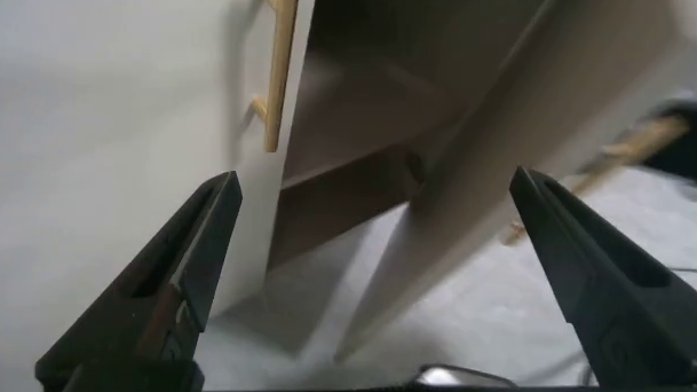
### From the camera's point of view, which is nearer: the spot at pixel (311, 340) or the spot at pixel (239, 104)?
The spot at pixel (239, 104).

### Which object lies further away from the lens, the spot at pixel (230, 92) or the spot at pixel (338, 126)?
The spot at pixel (338, 126).

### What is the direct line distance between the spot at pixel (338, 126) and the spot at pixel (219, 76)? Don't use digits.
Twenty-seven centimetres.

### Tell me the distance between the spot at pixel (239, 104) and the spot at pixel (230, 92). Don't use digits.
Two centimetres.

